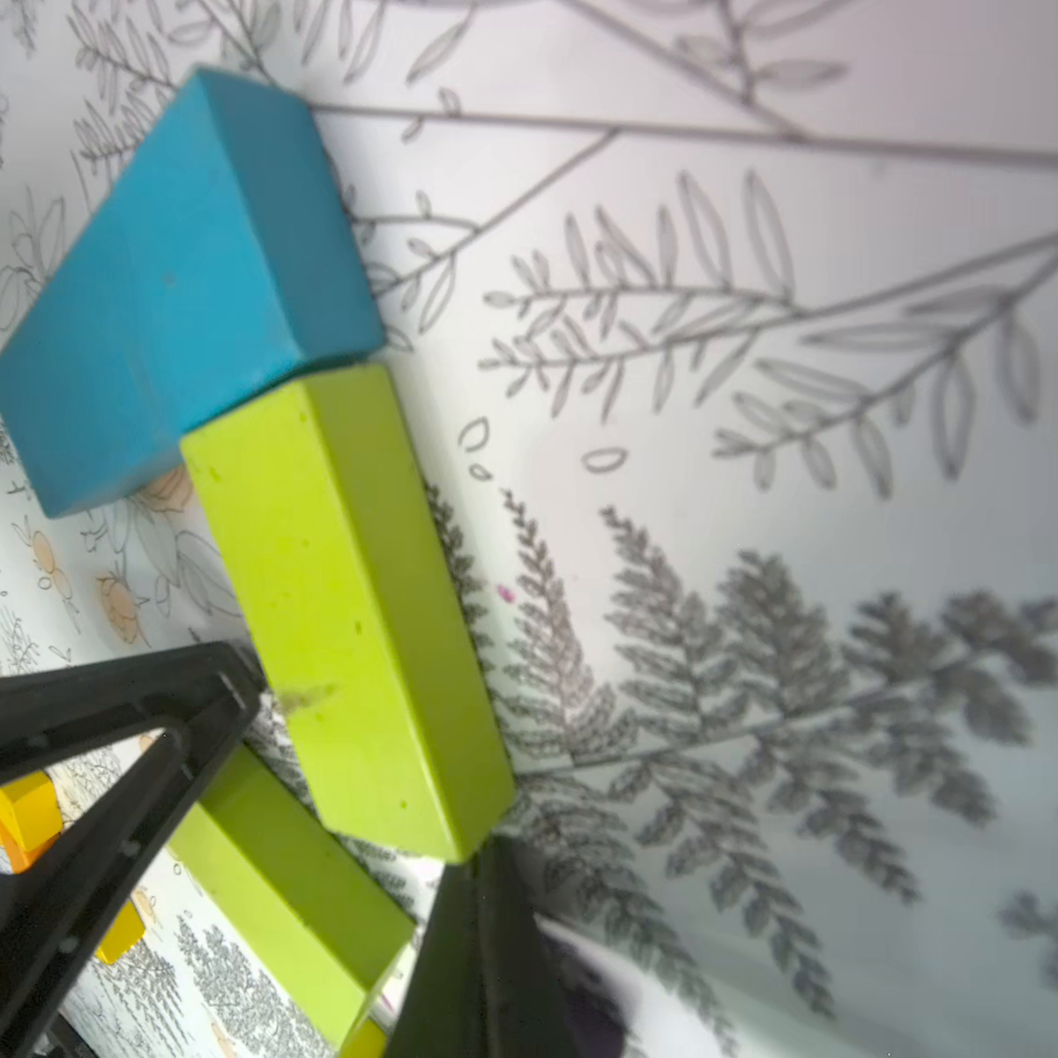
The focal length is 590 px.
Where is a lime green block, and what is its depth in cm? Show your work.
Position in the image: (306, 475)
Edges: (277, 388), (433, 856)
Size in pixels = √((433 - 277)² + (856 - 388)²) = 493 px
True size ≈ 5.8 cm
Distance = focal length · true size / size in pixels = 590 · 5.8 / 493 = 6.9 cm
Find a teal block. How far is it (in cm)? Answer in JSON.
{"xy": [206, 292], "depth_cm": 6.8}
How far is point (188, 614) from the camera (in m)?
0.128
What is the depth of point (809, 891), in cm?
6.6
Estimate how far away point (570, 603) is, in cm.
7.1
